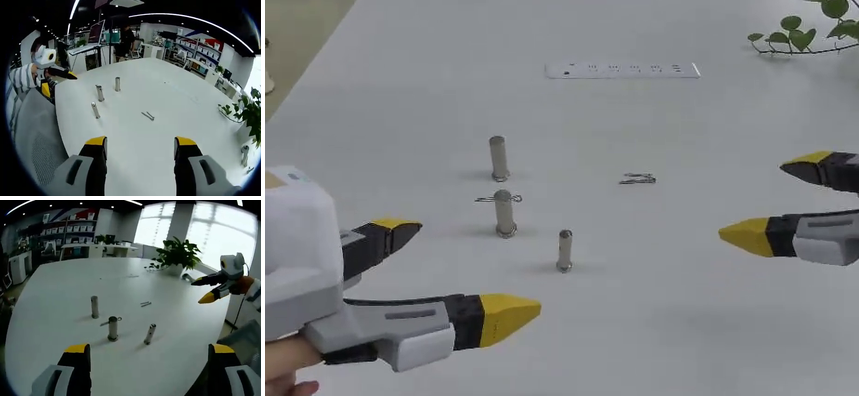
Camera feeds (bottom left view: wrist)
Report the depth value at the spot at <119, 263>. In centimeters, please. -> 90.9 centimeters
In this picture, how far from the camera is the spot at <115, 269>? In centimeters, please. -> 75.1 centimeters
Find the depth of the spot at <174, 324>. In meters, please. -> 0.325 meters
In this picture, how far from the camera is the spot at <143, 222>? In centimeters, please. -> 351.4 centimeters
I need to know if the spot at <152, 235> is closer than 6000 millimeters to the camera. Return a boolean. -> True
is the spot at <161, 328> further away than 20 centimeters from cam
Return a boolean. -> True
